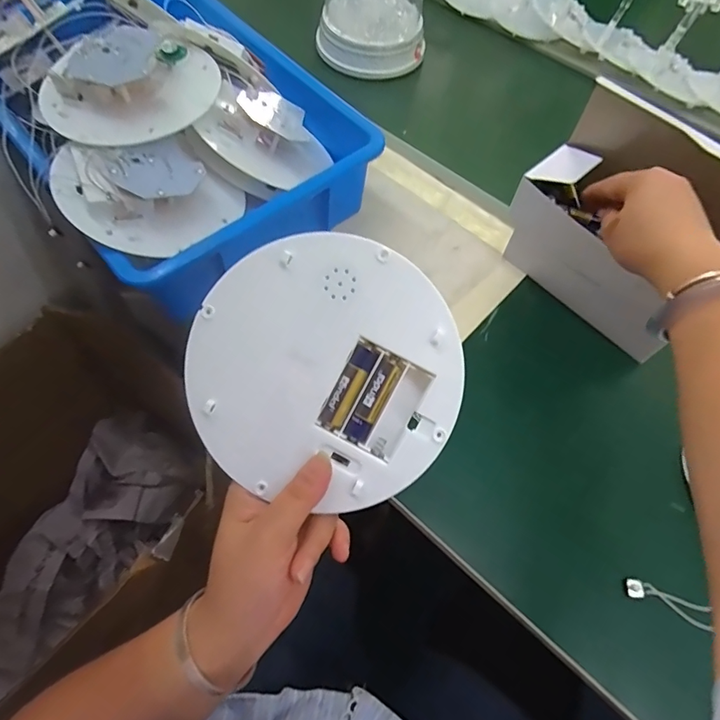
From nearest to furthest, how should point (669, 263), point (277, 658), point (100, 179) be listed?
point (669, 263)
point (100, 179)
point (277, 658)

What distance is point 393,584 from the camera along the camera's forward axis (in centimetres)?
57.4

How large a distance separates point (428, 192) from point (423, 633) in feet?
1.69

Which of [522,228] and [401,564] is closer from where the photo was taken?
[522,228]

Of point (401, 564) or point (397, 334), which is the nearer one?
point (397, 334)

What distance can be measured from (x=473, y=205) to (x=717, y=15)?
420mm

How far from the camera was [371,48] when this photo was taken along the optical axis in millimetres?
603

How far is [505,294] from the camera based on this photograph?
472mm

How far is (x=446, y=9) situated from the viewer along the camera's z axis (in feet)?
2.27

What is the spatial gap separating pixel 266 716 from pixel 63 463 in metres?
0.52

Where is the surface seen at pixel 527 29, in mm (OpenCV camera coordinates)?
(241, -475, 667)

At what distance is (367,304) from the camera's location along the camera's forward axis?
256mm

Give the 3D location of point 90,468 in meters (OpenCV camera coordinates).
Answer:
(-0.474, 0.190, 0.815)

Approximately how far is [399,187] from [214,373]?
36.3cm

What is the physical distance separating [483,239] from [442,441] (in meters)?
0.32

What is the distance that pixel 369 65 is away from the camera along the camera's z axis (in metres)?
0.61

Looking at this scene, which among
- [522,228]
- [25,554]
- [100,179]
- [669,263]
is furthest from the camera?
[25,554]

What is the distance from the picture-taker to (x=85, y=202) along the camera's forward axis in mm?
373

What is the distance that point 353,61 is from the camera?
60.7 centimetres

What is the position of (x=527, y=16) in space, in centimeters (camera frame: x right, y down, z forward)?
(24.1, -49.5, 66.8)

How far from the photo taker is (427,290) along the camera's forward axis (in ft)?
0.82

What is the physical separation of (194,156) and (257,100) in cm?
8.2
